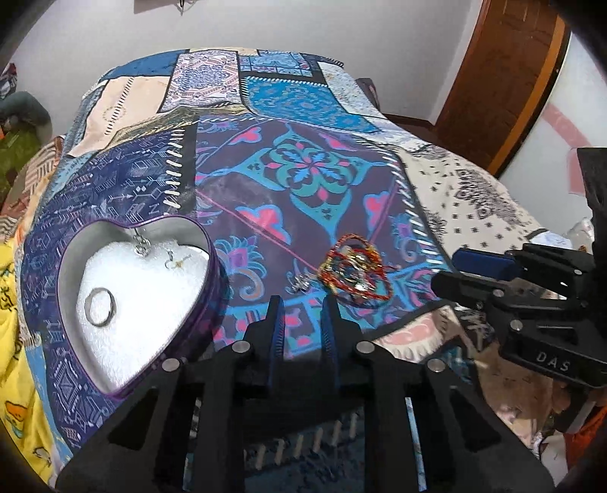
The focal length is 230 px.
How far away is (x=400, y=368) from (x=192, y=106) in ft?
1.506

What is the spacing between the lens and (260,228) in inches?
6.09

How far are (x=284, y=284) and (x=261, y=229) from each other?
0.040 metres

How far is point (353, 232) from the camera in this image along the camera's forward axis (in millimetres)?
172

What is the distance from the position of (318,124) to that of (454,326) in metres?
0.343

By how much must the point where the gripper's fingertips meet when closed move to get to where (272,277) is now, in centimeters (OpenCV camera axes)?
(-2.0, -1.4, 1.4)

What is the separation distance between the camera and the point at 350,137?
0.823 feet

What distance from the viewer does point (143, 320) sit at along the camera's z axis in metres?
0.086

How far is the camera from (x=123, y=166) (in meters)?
0.147

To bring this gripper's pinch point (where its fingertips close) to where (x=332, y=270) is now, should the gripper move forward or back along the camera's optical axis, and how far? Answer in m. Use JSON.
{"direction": "forward", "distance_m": 0.022}

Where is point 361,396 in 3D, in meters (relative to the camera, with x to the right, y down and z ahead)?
(0.019, 0.051, 0.065)

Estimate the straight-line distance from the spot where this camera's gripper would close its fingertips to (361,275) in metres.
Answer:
0.050

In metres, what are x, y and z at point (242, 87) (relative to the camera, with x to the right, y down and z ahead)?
(-0.136, -0.346, 0.413)

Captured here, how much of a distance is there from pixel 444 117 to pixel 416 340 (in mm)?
2166

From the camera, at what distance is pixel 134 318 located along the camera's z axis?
8.5 centimetres

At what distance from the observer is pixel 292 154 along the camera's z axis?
0.187 m

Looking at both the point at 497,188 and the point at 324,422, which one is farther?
the point at 497,188

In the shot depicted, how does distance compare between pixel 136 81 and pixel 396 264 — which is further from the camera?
pixel 136 81

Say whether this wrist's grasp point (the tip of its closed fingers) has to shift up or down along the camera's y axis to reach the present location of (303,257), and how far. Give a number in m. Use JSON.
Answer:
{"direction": "up", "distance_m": 0.026}

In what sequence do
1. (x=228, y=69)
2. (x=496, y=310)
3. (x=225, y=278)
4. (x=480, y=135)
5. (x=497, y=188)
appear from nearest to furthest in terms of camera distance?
1. (x=496, y=310)
2. (x=225, y=278)
3. (x=497, y=188)
4. (x=228, y=69)
5. (x=480, y=135)

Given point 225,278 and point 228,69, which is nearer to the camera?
point 225,278

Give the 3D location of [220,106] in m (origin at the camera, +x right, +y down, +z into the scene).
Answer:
(-0.144, -0.238, 0.331)

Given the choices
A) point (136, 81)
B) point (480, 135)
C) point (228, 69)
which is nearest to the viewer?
point (136, 81)

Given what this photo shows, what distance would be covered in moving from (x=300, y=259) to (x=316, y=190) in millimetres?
55

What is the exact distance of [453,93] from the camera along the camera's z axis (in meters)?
1.352

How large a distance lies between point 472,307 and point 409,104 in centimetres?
203.5

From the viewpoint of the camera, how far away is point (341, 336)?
0.086 meters
